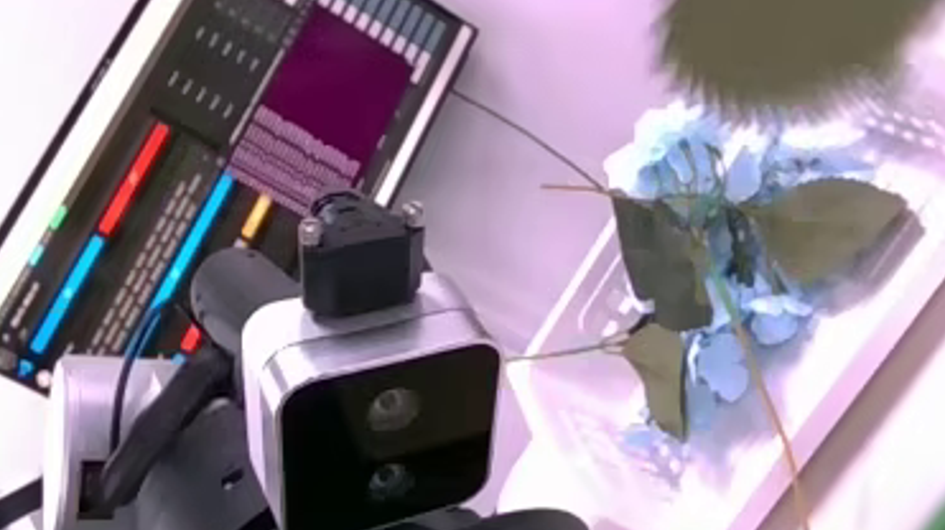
Q: Do you know how wide the large dark leaf at (660, 261) is?
A: 5.4cm
Q: From the camera, how far is the large dark leaf at (660, 261)?
A: 70.7cm
Q: Depth estimate for the stem at (750, 350), please.
A: 73.5cm
Q: How far from the large dark leaf at (660, 261) is the stem at (750, 350)?
A: 10.0cm
Q: Quick question, how long is the large dark leaf at (660, 261)?
A: 9.3cm
